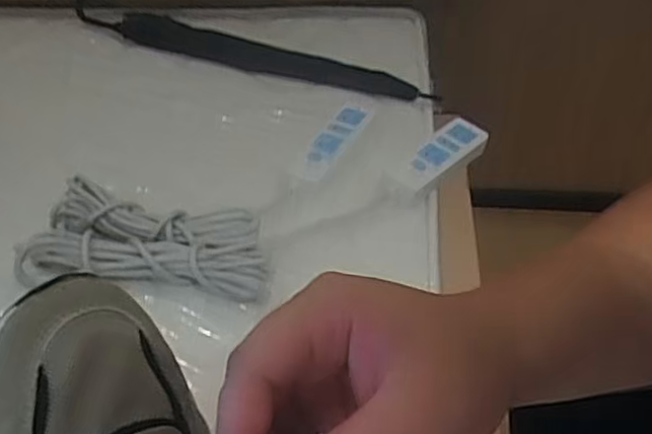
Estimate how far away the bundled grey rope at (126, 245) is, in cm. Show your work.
Opposite edges: (15, 247), (266, 265)
Actual size: about 28.5 cm
Size in the image = sqrt((266 - 15)^2 + (265 - 247)^2) = 252 px
Focal length: about 660 px
Distance = focal length * actual size / size in the image = 660 * 28.5 / 252 = 74.6 cm
